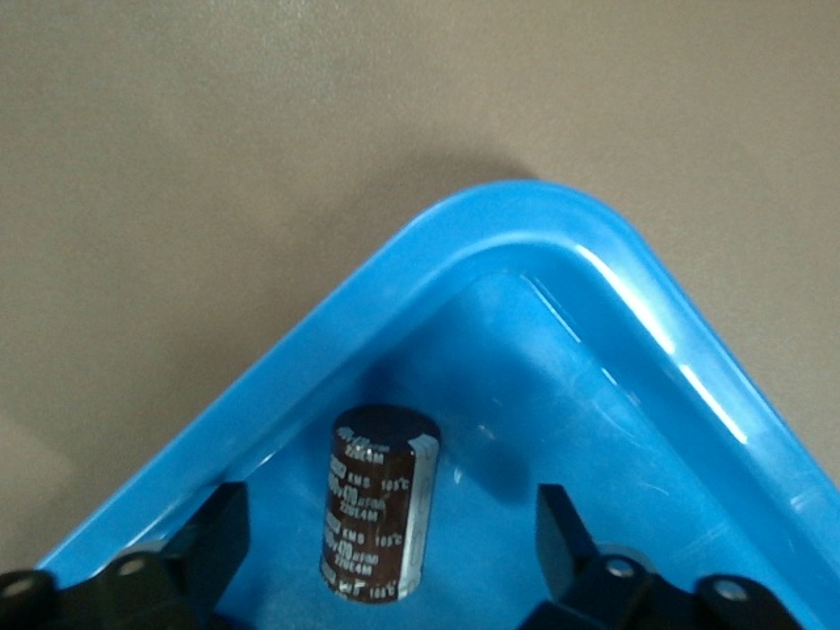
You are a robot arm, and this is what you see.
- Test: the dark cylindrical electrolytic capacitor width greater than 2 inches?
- No
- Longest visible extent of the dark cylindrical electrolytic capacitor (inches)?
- 2.1 inches
